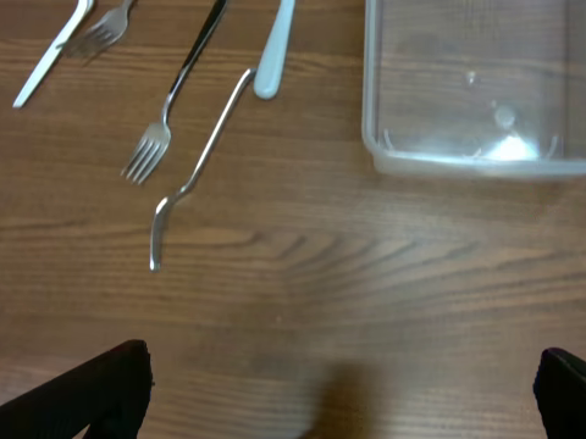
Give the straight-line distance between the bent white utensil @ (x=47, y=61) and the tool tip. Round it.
41 cm.
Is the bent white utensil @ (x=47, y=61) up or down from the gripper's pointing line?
Up.
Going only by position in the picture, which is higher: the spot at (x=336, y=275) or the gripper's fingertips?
The spot at (x=336, y=275).
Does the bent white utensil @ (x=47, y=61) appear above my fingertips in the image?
Yes.
